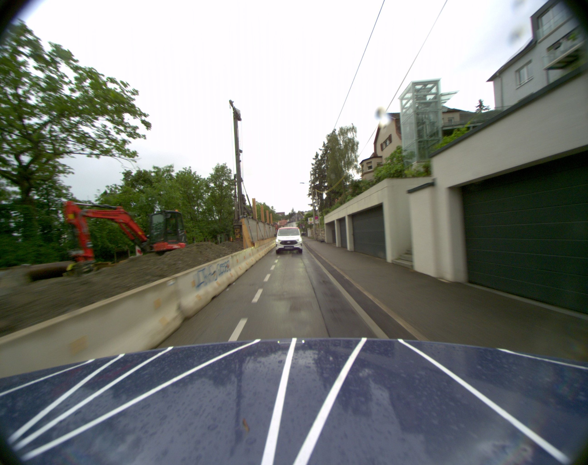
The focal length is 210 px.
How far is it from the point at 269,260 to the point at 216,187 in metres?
31.5

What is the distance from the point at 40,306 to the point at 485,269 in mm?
7561

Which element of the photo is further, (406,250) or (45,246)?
(45,246)

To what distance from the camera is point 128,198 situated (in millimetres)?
17690

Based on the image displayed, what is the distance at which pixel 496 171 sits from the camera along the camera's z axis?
3.59 metres

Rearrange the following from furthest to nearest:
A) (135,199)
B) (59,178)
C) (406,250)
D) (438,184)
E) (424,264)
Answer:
(135,199)
(59,178)
(406,250)
(424,264)
(438,184)

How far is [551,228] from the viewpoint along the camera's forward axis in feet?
10.3

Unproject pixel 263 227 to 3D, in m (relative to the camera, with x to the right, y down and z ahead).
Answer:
(-2.85, -0.65, 18.37)

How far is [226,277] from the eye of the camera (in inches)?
258

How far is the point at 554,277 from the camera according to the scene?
3.14 metres

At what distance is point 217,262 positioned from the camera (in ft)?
24.2

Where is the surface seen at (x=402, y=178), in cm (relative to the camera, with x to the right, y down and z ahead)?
(1068, -557, 2049)

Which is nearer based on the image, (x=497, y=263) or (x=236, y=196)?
(x=497, y=263)

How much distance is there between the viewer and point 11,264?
28.6 ft

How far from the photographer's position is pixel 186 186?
105ft

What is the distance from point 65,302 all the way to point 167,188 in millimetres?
17820

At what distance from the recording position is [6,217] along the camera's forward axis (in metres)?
10.9

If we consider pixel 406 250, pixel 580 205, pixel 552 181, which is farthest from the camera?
pixel 406 250

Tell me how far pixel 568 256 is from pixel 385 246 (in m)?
4.92

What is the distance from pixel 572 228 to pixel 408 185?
16.0 ft

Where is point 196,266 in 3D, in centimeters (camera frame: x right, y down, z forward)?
(-306, 98, 637)

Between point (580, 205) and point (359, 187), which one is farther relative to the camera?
point (359, 187)

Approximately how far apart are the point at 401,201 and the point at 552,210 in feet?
14.5
